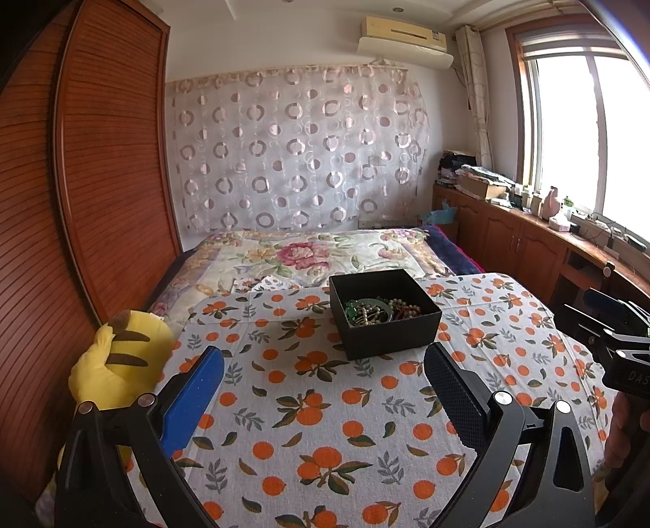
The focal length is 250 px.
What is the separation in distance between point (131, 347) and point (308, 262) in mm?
869

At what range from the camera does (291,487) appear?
6.41 inches

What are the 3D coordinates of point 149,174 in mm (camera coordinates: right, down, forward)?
(-816, -474, 883)

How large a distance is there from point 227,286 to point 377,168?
1.683 m

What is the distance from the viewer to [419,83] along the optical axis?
5.438ft

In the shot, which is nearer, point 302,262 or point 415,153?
point 302,262

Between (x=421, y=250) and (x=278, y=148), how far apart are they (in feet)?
4.667

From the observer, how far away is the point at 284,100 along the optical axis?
65.78 inches

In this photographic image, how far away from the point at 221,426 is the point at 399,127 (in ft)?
7.644

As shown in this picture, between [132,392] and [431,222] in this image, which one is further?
[431,222]

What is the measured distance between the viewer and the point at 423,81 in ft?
5.413

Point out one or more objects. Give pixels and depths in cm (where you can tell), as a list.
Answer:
- wooden wardrobe (101, 162)
- orange-print cloth (317, 406): 24.8 cm
- black open box (386, 329): 28.8 cm
- floral cover (308, 253): 125.8 cm
- yellow plush toy (118, 361): 36.3 cm

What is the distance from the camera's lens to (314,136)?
1.852 m

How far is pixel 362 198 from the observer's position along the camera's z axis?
2151mm

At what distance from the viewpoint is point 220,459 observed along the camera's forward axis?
0.182 meters

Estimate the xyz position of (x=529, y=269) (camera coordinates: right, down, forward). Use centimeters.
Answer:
(124.2, -3.9, 114.4)

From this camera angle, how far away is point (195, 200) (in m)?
1.953

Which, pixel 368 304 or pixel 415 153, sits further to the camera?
pixel 415 153
